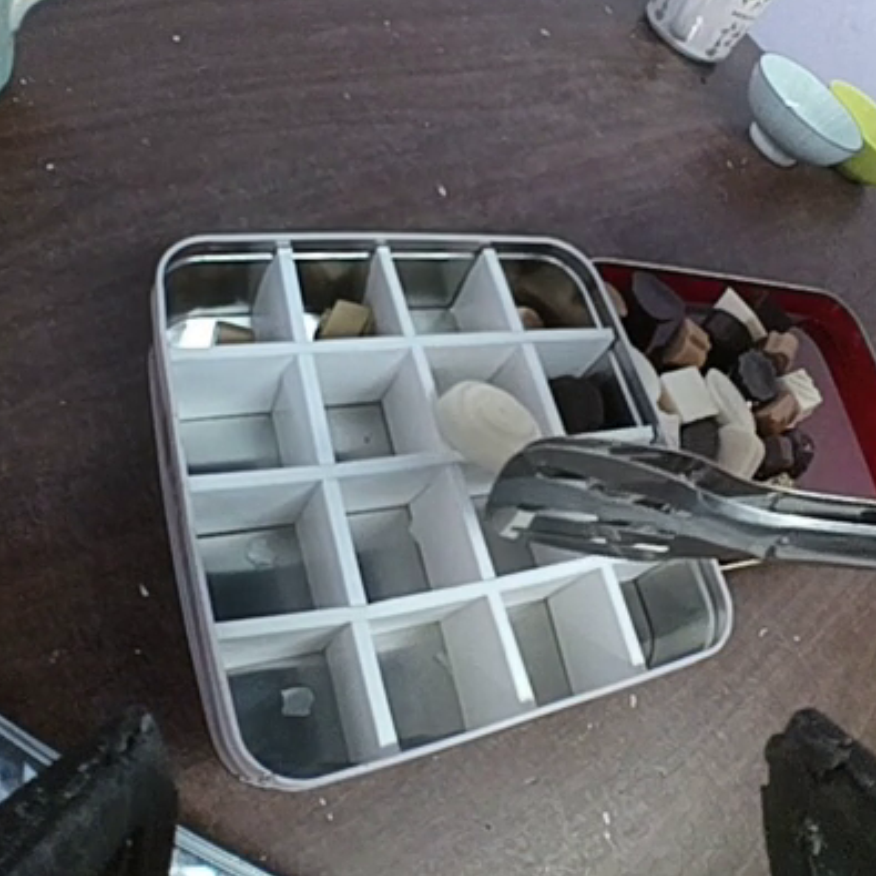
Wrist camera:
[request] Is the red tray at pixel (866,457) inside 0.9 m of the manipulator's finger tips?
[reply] yes
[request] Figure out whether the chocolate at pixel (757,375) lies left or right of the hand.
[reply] right
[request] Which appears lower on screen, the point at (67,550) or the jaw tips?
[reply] the jaw tips
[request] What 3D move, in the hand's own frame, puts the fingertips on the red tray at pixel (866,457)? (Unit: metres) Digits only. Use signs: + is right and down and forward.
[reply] [0.252, 0.137, 0.304]
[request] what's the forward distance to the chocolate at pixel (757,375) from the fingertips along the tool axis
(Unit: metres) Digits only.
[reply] 0.288
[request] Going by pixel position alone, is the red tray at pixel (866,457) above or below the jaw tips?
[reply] above
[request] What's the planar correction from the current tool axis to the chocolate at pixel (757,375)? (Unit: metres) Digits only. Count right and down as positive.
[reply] [0.156, 0.072]
